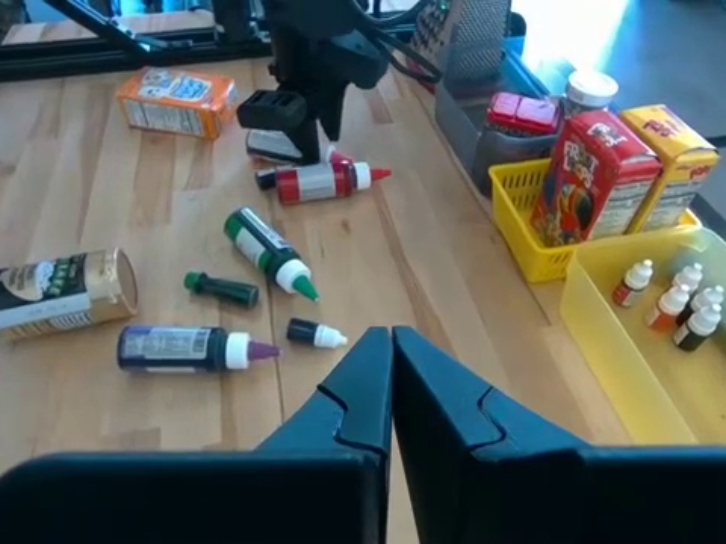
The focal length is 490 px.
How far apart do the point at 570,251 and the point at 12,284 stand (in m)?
0.436

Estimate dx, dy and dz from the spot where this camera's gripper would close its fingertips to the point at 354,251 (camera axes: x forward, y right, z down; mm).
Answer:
(357, -16, -37)

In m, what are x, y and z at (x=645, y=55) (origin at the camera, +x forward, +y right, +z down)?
(2.479, 1.424, -1.096)

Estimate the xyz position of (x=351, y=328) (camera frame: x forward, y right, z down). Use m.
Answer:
(0.410, -0.010, 0.047)

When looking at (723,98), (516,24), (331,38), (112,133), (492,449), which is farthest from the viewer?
(723,98)

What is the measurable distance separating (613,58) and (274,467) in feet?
9.649

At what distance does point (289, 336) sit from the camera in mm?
393

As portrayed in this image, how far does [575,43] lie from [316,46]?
2642 mm

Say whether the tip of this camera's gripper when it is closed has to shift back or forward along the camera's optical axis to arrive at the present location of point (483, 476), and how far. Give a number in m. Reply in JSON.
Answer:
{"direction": "back", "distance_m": 0.052}

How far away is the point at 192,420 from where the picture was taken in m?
0.356

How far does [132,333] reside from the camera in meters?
0.364

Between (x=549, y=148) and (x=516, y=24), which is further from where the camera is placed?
(x=516, y=24)

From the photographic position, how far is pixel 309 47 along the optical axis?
0.420 m

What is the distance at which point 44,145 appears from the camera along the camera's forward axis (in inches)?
22.44

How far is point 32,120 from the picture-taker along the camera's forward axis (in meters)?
0.602

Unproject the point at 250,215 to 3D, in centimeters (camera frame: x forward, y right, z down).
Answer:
(44.8, -10.3, -5.2)

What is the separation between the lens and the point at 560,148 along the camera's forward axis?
16.54 inches

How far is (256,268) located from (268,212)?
7.5 centimetres

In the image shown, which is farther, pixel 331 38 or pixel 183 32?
pixel 183 32

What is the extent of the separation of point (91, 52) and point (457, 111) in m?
0.531

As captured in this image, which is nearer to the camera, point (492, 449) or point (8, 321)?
point (492, 449)

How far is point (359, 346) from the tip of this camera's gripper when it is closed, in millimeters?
19

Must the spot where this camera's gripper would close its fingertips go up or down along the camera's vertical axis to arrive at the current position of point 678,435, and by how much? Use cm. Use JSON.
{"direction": "down", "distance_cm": 8.3}

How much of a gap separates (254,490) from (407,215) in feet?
1.555

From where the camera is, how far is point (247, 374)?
382mm

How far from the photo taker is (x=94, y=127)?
0.594 m

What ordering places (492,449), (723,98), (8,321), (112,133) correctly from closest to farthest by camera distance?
(492,449)
(8,321)
(112,133)
(723,98)
